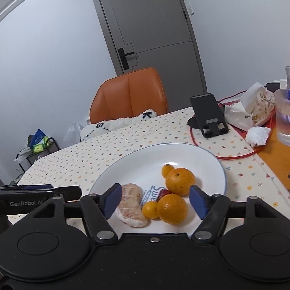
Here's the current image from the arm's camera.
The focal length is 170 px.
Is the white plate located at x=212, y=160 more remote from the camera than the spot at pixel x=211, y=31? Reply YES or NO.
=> NO
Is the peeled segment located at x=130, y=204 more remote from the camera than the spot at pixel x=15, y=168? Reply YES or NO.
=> NO
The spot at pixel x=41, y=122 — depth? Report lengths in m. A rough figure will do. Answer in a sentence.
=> The range from the camera to the spot at pixel x=41, y=122 is 1.75 m.
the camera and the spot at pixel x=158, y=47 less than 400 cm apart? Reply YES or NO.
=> YES
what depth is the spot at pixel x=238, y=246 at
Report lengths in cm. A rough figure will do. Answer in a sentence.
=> Looking through the camera, the spot at pixel x=238, y=246 is about 4 cm away.
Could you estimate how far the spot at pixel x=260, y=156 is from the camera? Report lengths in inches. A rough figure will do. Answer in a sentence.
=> The estimated depth of the spot at pixel x=260, y=156 from the camera is 10 in.
